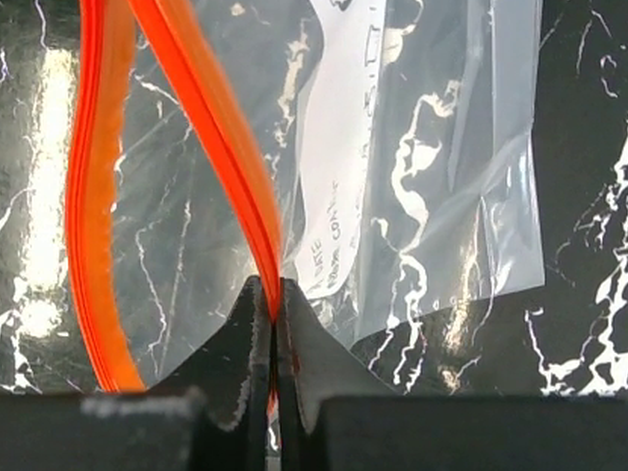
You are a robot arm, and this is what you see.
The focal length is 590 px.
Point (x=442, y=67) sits 0.312 meters from the camera.
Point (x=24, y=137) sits 0.301 meters from the camera.
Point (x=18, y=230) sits 0.315 meters from the camera.
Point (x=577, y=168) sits 0.335 meters from the camera.
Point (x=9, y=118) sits 0.297 meters from the camera.
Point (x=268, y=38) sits 0.299 meters from the camera.
